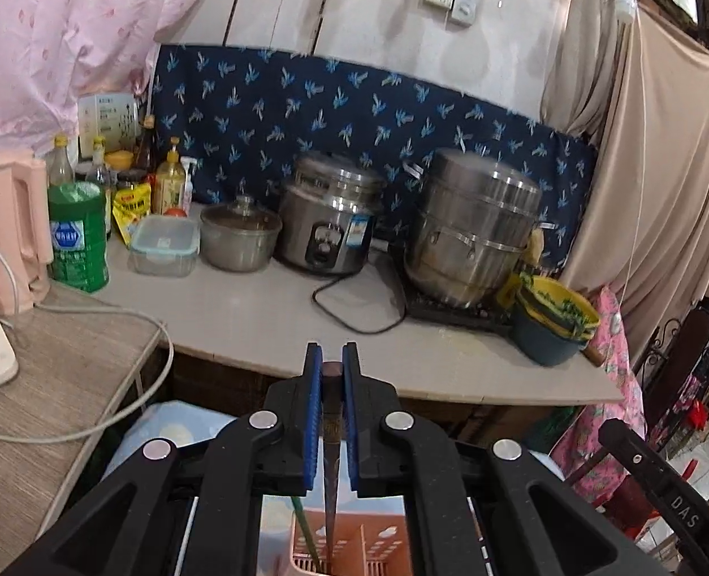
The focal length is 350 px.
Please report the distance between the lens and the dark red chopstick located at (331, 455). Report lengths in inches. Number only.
5.0

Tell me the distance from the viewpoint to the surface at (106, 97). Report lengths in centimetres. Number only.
62.3

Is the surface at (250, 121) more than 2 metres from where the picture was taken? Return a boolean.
False

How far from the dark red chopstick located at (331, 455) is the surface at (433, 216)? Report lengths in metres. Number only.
0.652

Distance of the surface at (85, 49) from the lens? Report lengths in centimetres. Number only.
46.2

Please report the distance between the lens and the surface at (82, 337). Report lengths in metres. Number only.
0.389

